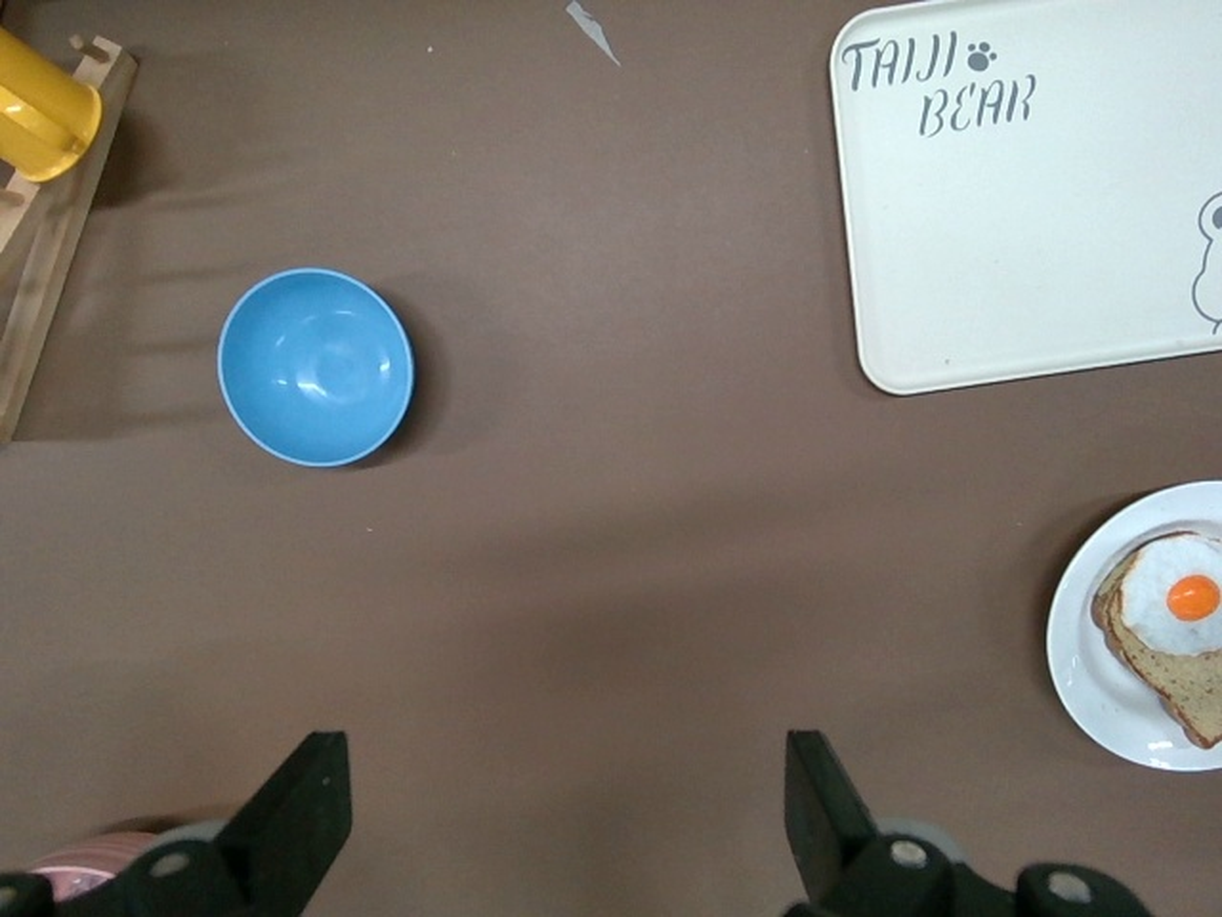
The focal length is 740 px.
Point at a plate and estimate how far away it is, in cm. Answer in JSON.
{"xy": [1110, 702], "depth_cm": 55.6}
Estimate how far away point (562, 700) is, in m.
0.586
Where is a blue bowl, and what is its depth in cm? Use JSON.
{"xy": [316, 371], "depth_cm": 55.2}
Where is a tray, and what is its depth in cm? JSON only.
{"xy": [1028, 144], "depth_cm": 51.7}
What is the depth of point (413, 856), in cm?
60.9
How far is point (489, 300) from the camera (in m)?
0.544
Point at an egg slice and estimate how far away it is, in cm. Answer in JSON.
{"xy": [1173, 581], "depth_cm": 52.3}
